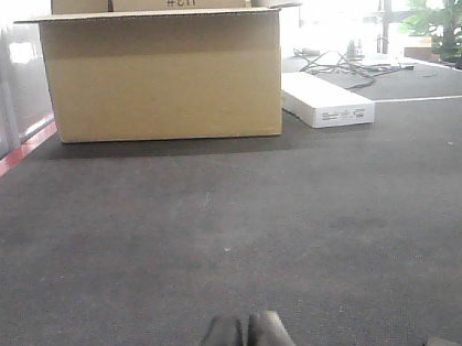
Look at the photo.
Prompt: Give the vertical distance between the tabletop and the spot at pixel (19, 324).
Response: approx. 0.0 cm

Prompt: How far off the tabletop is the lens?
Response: approx. 25.2 cm

